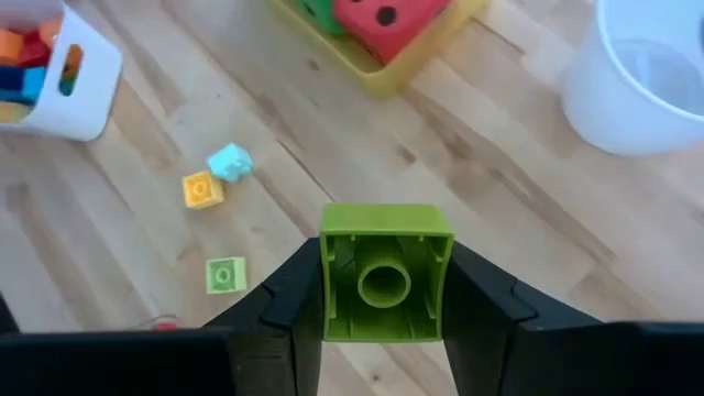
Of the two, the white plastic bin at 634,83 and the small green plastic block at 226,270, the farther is the small green plastic block.
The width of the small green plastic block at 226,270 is 3.9 cm.
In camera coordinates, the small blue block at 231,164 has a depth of 35.1 cm.
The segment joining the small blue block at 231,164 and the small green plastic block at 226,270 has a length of 10.2 cm.
